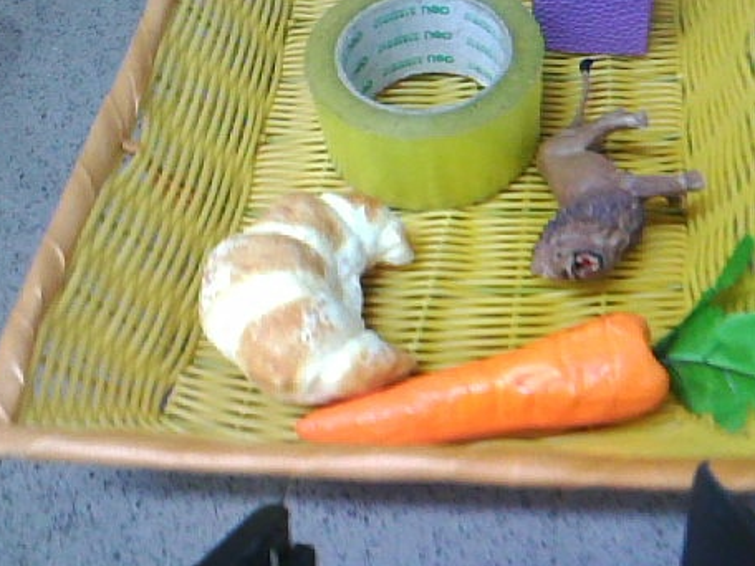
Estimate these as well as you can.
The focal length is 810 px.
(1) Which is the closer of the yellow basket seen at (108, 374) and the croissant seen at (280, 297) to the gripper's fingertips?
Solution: The croissant
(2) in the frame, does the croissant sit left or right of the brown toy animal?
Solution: Left
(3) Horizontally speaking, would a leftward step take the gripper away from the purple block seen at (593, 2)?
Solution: Yes
